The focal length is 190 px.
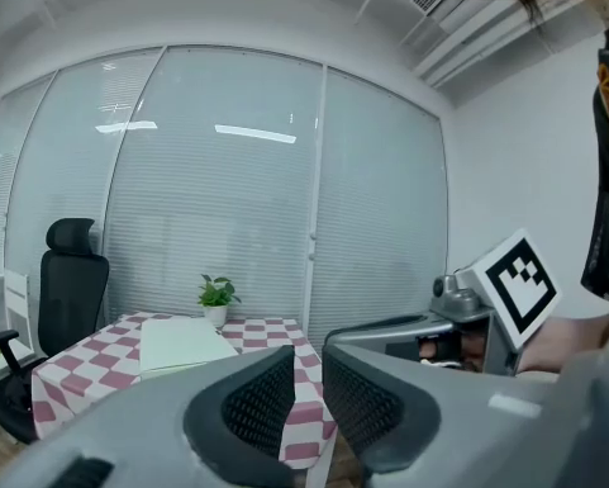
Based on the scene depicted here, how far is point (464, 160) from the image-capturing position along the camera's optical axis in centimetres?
123.1

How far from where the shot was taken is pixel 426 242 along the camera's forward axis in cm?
122.9

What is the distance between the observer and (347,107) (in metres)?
1.115

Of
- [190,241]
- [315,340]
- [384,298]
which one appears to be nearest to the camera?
[190,241]

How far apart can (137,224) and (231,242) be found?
19.79 inches

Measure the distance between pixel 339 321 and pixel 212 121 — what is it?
1328 millimetres

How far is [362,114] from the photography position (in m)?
1.143

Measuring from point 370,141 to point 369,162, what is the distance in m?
0.166

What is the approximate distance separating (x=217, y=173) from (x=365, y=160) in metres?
0.867

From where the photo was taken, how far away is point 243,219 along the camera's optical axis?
93.2cm

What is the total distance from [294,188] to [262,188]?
167 mm

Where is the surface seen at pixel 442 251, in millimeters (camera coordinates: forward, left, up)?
(1279, -1063, -48)

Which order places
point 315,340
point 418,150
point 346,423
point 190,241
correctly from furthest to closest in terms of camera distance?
point 418,150 → point 315,340 → point 190,241 → point 346,423

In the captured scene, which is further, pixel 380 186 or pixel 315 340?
pixel 380 186

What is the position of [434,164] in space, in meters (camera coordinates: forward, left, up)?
(1.305, -1.043, 0.657)

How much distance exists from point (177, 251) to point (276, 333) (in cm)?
61.8

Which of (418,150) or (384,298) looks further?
(418,150)

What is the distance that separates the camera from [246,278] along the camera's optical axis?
92.2 centimetres

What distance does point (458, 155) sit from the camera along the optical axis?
1.276 metres

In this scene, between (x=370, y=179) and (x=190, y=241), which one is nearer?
(x=190, y=241)

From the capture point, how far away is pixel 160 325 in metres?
0.533

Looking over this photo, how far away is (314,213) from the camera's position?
1.008m

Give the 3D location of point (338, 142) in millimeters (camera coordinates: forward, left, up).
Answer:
(1081, -204, 618)
